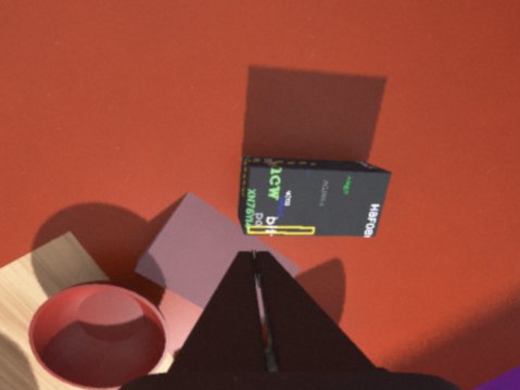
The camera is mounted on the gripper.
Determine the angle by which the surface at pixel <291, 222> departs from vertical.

90 degrees

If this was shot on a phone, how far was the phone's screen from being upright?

70 degrees

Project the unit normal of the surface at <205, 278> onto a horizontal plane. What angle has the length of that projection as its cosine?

77 degrees

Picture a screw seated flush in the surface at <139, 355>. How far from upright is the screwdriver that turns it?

52 degrees

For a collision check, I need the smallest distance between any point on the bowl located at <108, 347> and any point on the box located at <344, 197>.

8.9 cm

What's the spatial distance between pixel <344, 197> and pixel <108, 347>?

23.9 cm

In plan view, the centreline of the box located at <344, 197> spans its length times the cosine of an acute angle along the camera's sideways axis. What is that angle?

5 degrees

